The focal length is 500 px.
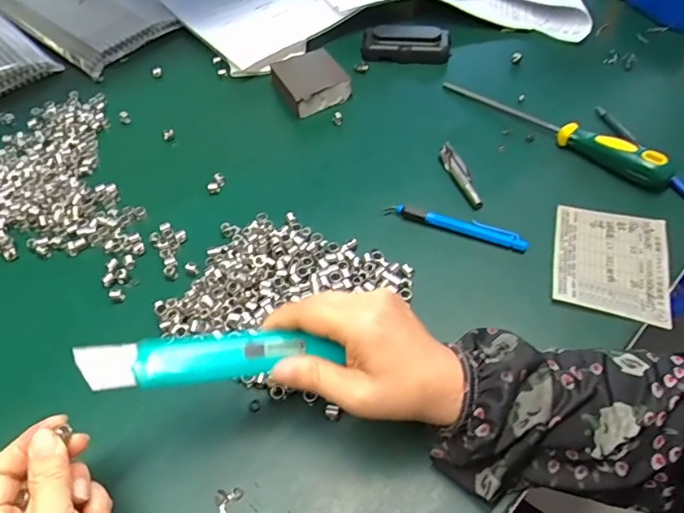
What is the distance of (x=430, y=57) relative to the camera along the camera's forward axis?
0.616 metres

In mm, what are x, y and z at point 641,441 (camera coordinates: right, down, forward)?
(174, 108, 291)

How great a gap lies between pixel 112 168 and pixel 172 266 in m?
0.164

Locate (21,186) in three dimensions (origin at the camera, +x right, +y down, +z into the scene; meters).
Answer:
(-0.316, -0.069, 0.494)

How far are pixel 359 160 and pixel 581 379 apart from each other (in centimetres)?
31.8

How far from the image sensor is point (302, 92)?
0.545m

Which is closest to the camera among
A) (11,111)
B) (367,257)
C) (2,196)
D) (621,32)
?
(367,257)

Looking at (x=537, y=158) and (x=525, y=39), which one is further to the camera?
(x=525, y=39)

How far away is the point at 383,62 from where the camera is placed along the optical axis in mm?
628

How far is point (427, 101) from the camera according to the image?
0.585 meters

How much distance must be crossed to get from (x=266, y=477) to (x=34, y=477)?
13.3 centimetres

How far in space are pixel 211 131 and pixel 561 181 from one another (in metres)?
0.378

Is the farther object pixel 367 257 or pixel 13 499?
pixel 367 257

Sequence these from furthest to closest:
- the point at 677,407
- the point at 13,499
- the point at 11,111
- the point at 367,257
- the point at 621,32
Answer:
1. the point at 621,32
2. the point at 11,111
3. the point at 367,257
4. the point at 677,407
5. the point at 13,499

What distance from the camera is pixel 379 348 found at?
27.2 centimetres

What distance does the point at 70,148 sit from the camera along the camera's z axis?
529mm

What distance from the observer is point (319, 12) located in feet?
2.165

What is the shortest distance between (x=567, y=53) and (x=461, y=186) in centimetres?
30.2

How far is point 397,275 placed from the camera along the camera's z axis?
0.415 m

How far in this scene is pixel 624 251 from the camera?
16.99 inches

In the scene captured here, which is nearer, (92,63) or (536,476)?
(536,476)

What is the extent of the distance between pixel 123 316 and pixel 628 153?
0.479m

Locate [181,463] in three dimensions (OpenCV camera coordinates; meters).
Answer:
(-0.108, 0.140, 0.338)
